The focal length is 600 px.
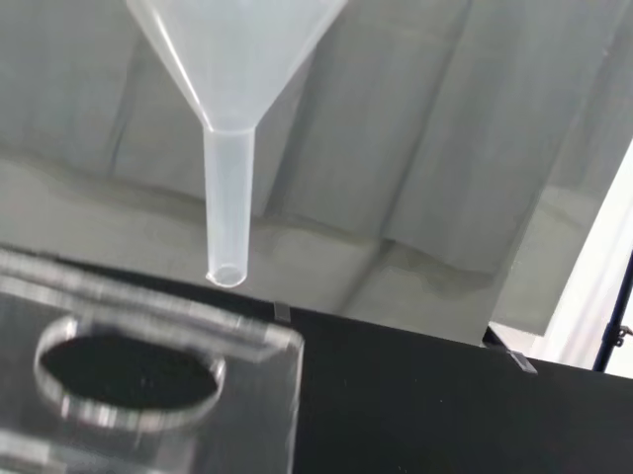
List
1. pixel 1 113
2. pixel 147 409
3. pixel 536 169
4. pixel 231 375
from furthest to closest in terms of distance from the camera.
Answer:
pixel 536 169 > pixel 1 113 > pixel 231 375 > pixel 147 409

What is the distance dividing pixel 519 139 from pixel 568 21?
19.1cm

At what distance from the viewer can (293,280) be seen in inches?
42.24

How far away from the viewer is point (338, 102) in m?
0.937

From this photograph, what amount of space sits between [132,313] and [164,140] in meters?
0.433

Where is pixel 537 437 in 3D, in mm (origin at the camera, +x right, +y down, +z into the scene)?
(200, 184, 560)

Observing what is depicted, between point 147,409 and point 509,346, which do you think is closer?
point 147,409

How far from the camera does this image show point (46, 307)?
20.43 inches

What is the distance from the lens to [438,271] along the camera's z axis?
3.566ft

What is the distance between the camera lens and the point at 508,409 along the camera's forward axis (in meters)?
0.595

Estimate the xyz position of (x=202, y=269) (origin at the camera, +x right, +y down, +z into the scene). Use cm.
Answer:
(-20.2, 5.4, 104.5)

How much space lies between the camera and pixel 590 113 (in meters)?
1.038

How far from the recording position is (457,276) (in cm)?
109.2

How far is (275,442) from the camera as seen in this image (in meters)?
0.440

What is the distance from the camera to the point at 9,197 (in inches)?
37.44

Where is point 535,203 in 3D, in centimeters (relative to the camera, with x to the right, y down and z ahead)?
(37.2, -5.9, 104.3)

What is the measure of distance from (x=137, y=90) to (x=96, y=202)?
20.2 centimetres

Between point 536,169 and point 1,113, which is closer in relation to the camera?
point 1,113

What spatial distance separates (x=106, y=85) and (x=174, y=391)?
0.571 metres

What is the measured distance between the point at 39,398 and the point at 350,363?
0.918ft

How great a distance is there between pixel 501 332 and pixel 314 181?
0.491 m

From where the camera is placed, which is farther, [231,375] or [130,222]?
[130,222]

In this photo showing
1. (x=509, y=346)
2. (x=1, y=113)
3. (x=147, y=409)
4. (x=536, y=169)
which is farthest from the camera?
(x=509, y=346)
